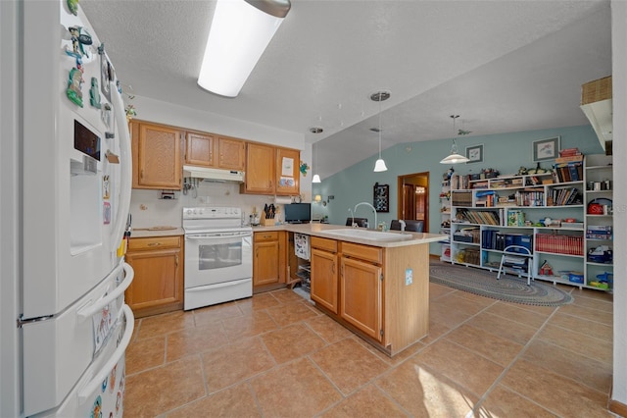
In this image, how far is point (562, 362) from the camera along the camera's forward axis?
1.77m

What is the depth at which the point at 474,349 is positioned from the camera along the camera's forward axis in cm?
193

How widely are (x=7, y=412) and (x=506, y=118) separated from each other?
5223mm

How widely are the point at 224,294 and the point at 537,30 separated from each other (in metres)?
3.76

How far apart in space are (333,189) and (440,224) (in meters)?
4.17

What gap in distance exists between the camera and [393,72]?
2.20m

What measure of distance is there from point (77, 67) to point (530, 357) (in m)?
3.11

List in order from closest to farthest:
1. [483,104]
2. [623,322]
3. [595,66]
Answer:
[623,322]
[595,66]
[483,104]

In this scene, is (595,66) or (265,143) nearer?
(595,66)

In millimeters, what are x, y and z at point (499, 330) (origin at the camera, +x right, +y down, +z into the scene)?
(1792, 1168, 2242)

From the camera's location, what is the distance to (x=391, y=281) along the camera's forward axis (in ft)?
6.00

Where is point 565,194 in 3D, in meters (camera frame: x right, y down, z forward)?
(3.90, -0.22, 3.59)

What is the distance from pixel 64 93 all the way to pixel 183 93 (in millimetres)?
2408

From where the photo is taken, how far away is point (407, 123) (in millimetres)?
4352

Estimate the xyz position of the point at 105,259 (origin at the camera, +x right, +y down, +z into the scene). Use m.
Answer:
(-0.79, 0.19, 0.89)

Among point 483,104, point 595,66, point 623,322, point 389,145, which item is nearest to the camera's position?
point 623,322

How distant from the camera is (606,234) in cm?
322

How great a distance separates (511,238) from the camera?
13.6 feet

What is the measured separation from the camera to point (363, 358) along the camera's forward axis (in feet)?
5.96

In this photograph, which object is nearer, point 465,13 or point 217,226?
point 465,13

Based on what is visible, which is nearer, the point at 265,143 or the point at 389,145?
the point at 265,143

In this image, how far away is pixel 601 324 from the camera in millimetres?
2338

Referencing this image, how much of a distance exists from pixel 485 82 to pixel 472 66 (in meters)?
0.82
